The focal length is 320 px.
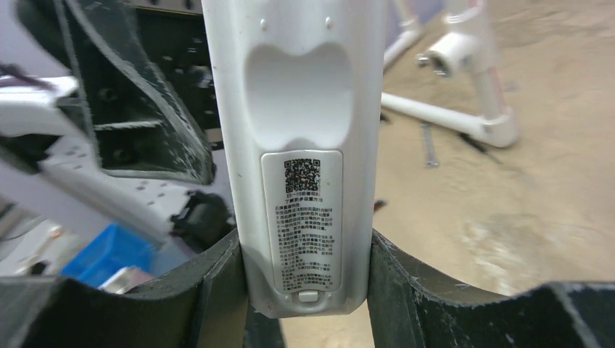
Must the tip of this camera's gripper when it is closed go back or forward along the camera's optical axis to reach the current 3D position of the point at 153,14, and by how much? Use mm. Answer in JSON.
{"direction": "forward", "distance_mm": 25}

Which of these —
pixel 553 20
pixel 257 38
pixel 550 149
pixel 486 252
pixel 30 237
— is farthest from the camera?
pixel 30 237

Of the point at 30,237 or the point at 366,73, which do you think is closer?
the point at 366,73

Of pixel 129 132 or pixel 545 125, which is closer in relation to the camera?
pixel 129 132

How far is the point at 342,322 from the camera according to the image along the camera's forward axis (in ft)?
1.215

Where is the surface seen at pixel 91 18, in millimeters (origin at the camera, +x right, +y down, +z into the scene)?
(-97, -70, 135)

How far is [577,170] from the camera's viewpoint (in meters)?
0.319

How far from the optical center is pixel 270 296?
0.381 ft

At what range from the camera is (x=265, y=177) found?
0.307ft

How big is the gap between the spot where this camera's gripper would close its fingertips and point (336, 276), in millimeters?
39

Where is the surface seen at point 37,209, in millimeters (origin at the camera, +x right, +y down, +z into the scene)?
(-658, 74, 742)

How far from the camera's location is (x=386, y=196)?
1.493ft

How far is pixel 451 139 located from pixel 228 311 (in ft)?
1.402

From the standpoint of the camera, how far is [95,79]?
147 millimetres

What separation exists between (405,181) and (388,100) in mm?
187

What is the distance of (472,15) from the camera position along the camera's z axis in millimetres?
275

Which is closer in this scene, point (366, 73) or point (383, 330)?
point (366, 73)

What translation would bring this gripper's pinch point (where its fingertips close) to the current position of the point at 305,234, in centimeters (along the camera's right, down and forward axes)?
(-0.1, -0.8, -4.5)

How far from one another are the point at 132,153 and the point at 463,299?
0.515 feet

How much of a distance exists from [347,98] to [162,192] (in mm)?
458

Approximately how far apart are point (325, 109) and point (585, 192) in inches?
13.36

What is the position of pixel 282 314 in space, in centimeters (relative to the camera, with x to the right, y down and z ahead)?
(-1.2, 5.2, 12.0)

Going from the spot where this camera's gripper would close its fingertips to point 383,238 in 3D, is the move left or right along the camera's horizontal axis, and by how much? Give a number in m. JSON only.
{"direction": "right", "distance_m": 0.029}

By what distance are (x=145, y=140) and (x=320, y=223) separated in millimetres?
98

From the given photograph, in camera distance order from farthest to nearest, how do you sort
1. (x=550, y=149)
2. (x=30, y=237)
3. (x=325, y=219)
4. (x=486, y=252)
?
(x=30, y=237) → (x=550, y=149) → (x=486, y=252) → (x=325, y=219)

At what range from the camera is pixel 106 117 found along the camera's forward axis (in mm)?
151

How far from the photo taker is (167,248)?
0.784 meters
